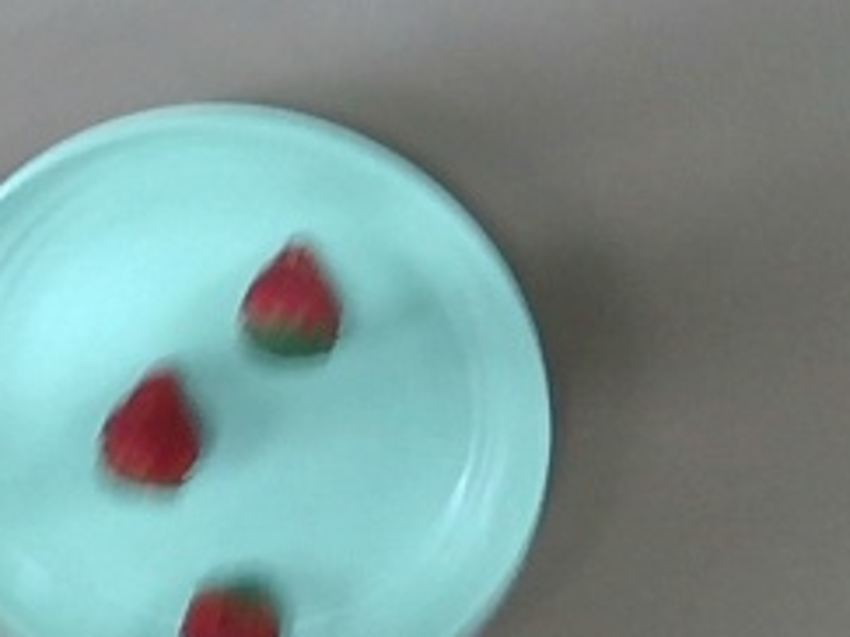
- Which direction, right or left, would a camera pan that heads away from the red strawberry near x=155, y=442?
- Right.
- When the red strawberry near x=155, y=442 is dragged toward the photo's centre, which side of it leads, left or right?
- Right.
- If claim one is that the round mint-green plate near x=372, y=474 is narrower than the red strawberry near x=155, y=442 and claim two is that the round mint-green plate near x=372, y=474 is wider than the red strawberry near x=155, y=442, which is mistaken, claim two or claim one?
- Claim one.
